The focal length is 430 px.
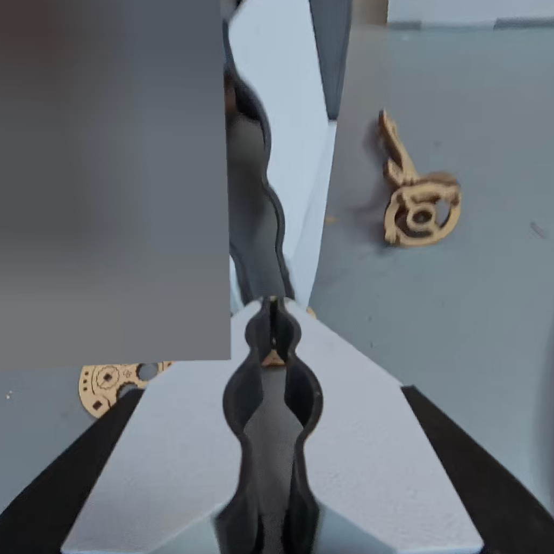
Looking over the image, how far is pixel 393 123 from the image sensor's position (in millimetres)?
221

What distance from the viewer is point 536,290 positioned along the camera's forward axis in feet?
0.545

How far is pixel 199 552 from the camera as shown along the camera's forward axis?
6.1cm

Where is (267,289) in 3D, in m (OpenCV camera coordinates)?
(-0.003, 0.008, 0.186)

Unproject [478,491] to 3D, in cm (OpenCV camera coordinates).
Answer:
(3.5, 3.7, 6.8)

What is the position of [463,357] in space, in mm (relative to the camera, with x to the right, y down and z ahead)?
(69, 31, 156)

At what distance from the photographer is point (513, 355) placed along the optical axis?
0.153 m

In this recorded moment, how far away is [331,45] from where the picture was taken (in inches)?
5.53

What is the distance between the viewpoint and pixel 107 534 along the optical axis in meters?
0.061

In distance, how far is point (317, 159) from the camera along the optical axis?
0.471 ft

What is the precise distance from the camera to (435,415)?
0.086m

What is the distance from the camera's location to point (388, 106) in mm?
237
